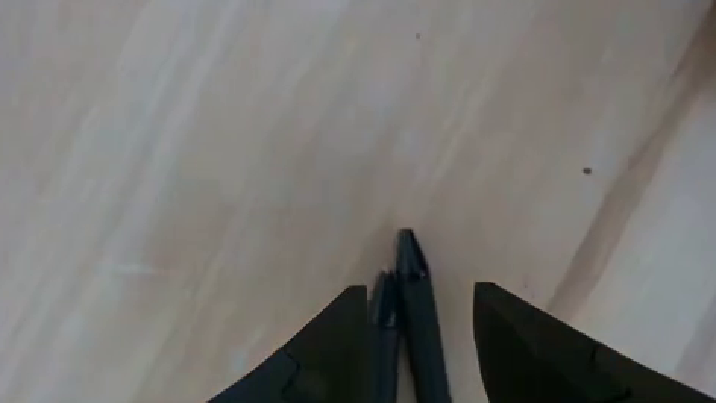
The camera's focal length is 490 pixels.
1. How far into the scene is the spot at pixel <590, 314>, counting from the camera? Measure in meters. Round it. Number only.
0.15
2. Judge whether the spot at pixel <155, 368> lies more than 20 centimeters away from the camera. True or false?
False.
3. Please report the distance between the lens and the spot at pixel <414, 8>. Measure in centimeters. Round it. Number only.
14
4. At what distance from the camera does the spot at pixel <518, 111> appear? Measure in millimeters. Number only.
143
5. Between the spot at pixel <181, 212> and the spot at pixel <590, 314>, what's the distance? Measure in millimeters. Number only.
124
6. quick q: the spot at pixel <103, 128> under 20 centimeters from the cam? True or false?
True.
